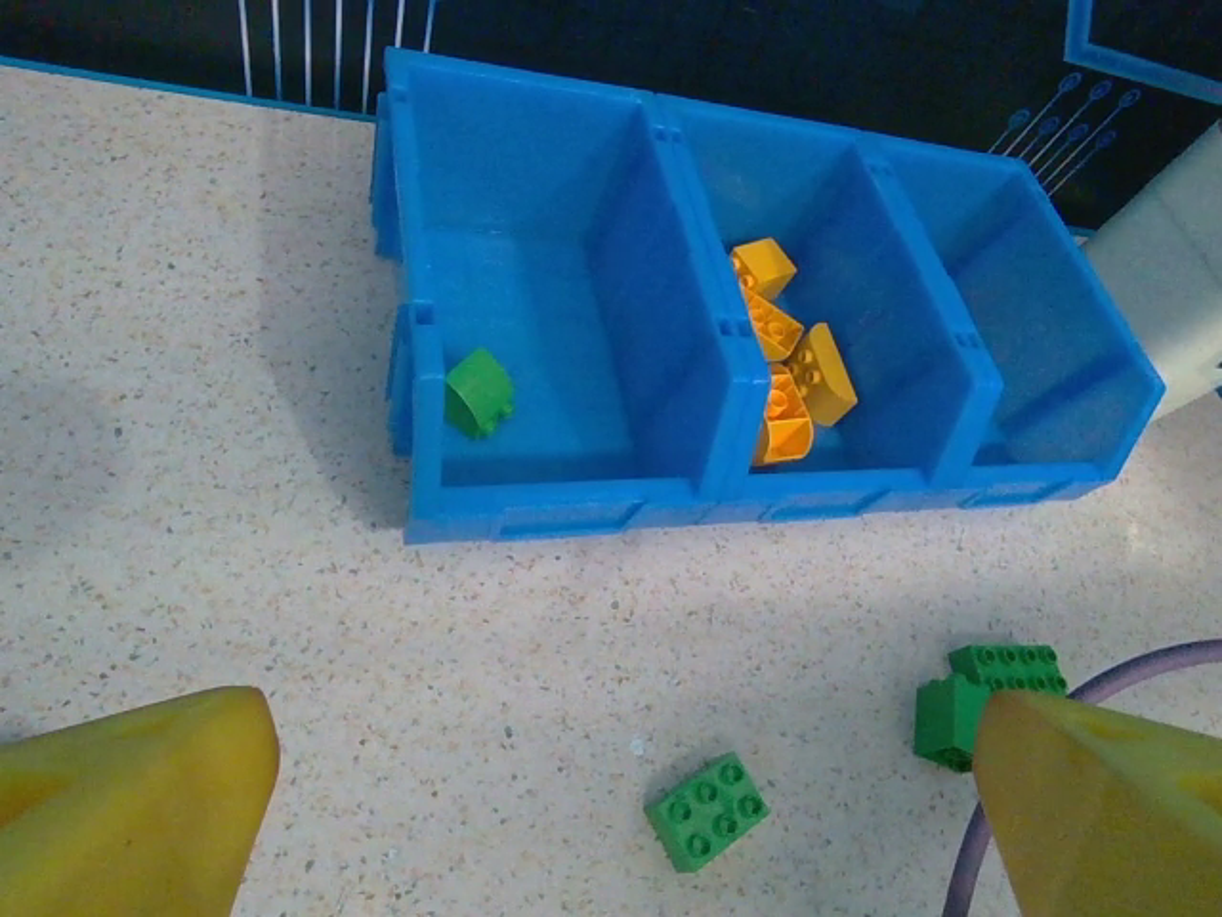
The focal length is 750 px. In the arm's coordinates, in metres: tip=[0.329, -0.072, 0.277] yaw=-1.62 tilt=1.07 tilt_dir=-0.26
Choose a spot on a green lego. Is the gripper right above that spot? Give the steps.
Green lego: pixel (995, 667)
Where the gripper would land: (400, 861)
Error right in the image ~ 0.319 m
Error up in the image ~ 0.107 m
Image right, in the arm's axes = (cos(yaw), sin(yaw)) = (cos(-1.62), sin(-1.62)) = (-0.049, -0.999)
Image up, in the arm's axes = (-sin(yaw), cos(yaw)) = (0.999, -0.049)
Move = error right * image right + error up * image up = 0.319 * (-0.049, -0.999) + 0.107 * (0.999, -0.049) = (0.091, -0.324) m
Target = tip + move = (0.329, -0.072) + (0.091, -0.324) = (0.420, -0.396) m
Length of the move = sqrt(0.091**2 + (-0.324)**2) = 0.337 m
Lined up (within 0.02 m)? 0.337 >= 0.02, so no
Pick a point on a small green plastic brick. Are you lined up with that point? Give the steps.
Small green plastic brick: pixel (715, 807)
Where the gripper would land: (400, 861)
Error right in the image ~ 0.136 m
Error up in the image ~ 0.025 m
Image right, in the arm's axes = (cos(yaw), sin(yaw)) = (cos(-1.62), sin(-1.62)) = (-0.049, -0.999)
Image up, in the arm's axes = (-sin(yaw), cos(yaw)) = (0.999, -0.049)
Move = error right * image right + error up * image up = 0.136 * (-0.049, -0.999) + 0.025 * (0.999, -0.049) = (0.018, -0.137) m
Target = tip + move = (0.329, -0.072) + (0.018, -0.137) = (0.347, -0.209) m
Length of the move = sqrt(0.018**2 + (-0.137)**2) = 0.138 m
Lined up (within 0.02 m)? 0.138 >= 0.02, so no
